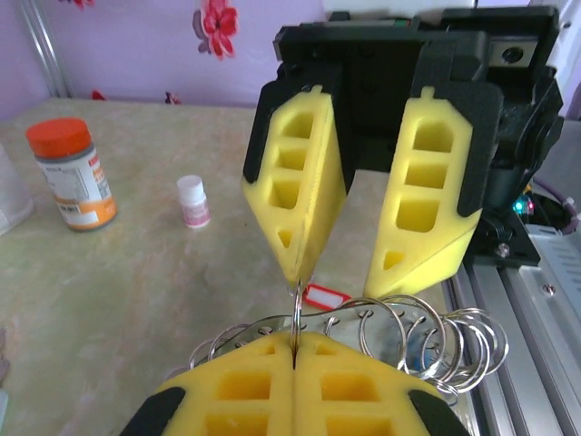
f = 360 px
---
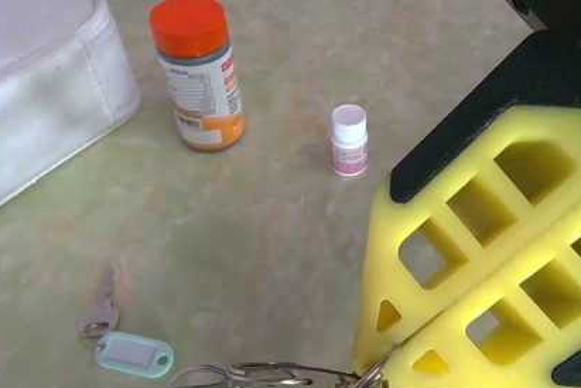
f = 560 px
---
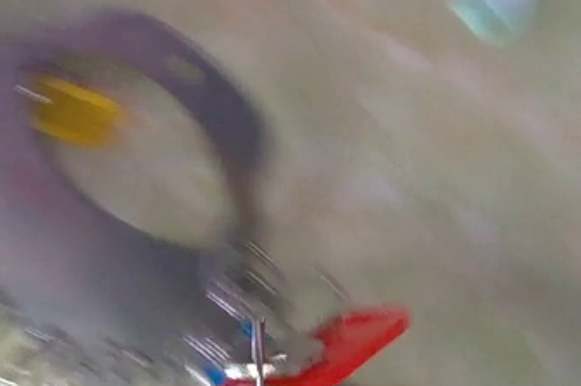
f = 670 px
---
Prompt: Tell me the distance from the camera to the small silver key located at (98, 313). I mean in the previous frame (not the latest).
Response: 35.2 cm.

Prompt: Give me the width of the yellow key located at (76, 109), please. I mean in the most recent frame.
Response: 2.5 cm.

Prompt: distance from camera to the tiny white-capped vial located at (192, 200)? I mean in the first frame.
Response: 36.8 cm.

